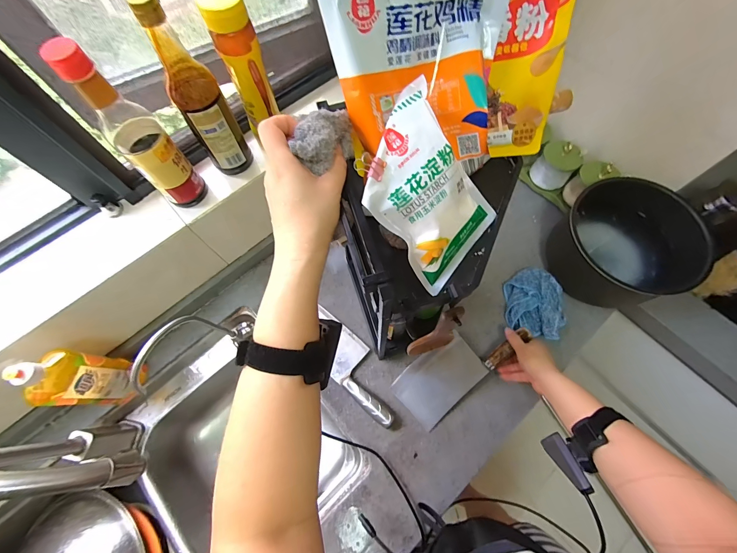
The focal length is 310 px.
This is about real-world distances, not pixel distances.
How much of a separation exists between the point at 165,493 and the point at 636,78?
117.2 cm

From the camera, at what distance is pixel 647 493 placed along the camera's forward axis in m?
0.338

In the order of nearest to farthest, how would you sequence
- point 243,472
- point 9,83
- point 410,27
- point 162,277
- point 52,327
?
point 243,472
point 410,27
point 9,83
point 52,327
point 162,277

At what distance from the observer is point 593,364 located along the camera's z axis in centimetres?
96.6

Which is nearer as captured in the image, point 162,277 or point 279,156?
point 279,156

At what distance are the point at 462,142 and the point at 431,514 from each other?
1.752ft

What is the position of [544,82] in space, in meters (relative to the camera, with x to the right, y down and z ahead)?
(0.185, -0.203, 0.331)

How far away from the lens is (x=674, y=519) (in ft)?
1.038

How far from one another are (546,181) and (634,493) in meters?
0.588

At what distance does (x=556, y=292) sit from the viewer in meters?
0.629

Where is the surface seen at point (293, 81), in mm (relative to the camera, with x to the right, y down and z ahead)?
(-136, -355, 575)

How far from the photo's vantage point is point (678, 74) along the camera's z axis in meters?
0.507

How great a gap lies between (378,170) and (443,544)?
1.659ft

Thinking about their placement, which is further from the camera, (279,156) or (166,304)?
(166,304)

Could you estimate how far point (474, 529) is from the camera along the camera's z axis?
0.455 meters

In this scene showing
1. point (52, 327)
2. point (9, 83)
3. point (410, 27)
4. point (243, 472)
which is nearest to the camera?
point (243, 472)

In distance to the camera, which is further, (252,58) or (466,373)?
(466,373)

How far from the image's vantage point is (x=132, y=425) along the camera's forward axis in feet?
2.089

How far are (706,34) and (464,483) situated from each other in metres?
0.782

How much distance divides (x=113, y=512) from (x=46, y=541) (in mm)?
114

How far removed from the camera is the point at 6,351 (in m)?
0.468

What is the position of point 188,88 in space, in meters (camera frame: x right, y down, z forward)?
(-0.237, -0.247, 0.415)

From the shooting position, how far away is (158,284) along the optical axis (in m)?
0.626
